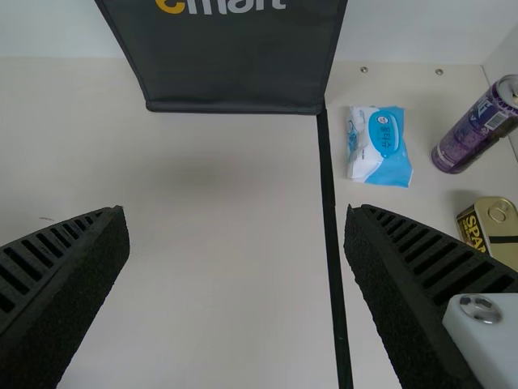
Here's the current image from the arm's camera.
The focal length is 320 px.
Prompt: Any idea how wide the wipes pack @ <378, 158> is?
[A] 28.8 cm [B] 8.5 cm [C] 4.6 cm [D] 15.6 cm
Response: B

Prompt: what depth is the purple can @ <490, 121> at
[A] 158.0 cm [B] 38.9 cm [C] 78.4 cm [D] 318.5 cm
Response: B

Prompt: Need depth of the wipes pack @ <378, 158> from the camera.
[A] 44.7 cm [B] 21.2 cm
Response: A

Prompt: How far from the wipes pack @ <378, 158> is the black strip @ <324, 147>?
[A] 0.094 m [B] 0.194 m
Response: A

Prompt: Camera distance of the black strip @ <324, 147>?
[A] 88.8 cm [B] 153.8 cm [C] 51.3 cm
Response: C

